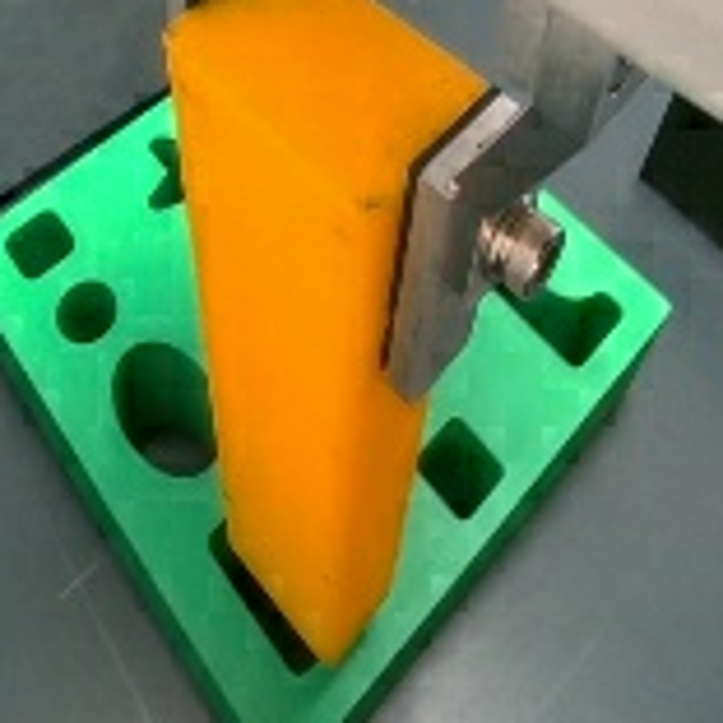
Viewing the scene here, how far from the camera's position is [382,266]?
0.12 metres

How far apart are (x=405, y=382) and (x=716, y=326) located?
1.072 feet

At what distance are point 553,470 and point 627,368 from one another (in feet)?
0.16

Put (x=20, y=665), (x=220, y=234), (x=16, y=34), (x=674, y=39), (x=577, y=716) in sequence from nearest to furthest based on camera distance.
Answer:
(x=674, y=39) < (x=220, y=234) < (x=20, y=665) < (x=577, y=716) < (x=16, y=34)

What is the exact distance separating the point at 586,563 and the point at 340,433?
0.22 metres

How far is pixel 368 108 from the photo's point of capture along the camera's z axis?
0.12 m

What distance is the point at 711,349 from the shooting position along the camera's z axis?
0.40m

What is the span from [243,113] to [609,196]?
14.27 inches

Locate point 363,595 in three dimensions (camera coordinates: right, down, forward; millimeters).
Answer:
(0, 52, 216)

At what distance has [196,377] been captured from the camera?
30.6 cm

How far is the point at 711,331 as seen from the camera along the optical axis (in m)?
0.40

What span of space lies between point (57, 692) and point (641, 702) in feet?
0.78

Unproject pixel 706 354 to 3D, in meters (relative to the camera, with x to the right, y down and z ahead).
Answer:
(0.175, -0.002, 0.396)

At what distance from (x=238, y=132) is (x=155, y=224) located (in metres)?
0.22

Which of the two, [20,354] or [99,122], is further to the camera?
[99,122]

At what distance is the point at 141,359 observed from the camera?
1.000 feet

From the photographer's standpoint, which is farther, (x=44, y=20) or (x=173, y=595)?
(x=44, y=20)

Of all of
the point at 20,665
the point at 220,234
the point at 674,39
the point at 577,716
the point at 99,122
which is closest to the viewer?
the point at 674,39

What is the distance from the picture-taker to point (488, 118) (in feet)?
0.37

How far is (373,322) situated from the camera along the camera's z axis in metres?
0.13

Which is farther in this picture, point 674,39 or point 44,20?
point 44,20

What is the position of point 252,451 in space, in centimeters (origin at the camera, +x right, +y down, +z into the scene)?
(-2.8, 1.7, 18.4)

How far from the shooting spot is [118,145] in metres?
0.35
